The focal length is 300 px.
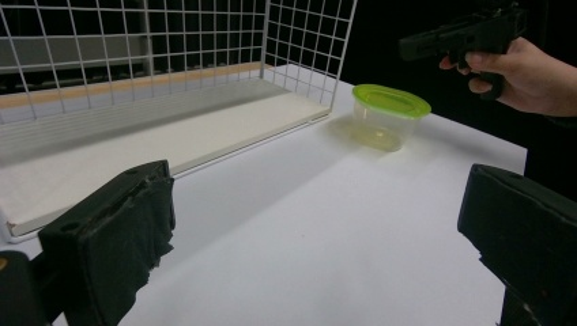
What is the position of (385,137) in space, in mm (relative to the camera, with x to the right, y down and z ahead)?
(126, -33, 383)

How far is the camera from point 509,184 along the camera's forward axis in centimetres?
7.4

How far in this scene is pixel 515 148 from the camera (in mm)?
480

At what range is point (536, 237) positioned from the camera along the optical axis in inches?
2.62

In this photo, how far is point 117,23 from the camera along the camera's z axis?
0.495m

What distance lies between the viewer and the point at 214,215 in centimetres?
24.8

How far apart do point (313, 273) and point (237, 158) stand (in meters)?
0.161

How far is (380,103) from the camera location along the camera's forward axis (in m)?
0.406

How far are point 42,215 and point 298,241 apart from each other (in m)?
0.184

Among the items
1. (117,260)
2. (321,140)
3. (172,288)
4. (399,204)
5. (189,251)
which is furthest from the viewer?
(321,140)

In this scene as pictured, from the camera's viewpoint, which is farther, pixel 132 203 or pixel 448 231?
pixel 448 231

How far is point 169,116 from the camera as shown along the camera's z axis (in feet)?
1.167

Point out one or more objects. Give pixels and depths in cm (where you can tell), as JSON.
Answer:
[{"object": "rack", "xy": [300, 41]}, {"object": "tub", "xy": [389, 113], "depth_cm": 36.2}]

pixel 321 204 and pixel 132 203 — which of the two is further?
pixel 321 204

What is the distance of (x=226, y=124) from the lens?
0.362 meters

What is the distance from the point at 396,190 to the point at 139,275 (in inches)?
11.56

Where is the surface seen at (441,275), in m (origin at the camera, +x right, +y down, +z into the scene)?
(0.120, 0.088, 0.230)

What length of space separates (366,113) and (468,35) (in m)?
0.143
